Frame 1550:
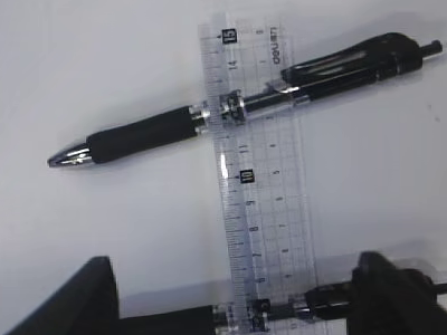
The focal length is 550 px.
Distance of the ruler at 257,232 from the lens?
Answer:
It's about 21.3 centimetres away.
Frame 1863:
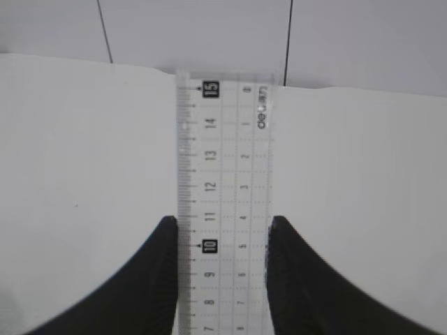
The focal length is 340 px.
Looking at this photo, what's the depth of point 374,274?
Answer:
Close to 33.9 centimetres.
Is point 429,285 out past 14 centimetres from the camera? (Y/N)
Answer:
Y
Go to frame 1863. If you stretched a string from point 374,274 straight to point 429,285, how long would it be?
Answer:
~5.0 centimetres
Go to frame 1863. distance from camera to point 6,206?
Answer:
About 42.3 centimetres.
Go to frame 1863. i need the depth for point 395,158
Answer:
The depth is 49.1 centimetres.
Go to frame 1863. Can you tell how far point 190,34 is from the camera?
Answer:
Looks like 71.6 centimetres.
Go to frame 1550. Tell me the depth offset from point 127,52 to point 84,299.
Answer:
Looks like -10.3 centimetres.
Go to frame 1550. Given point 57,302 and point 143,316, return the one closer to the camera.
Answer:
Point 57,302 is closer to the camera.
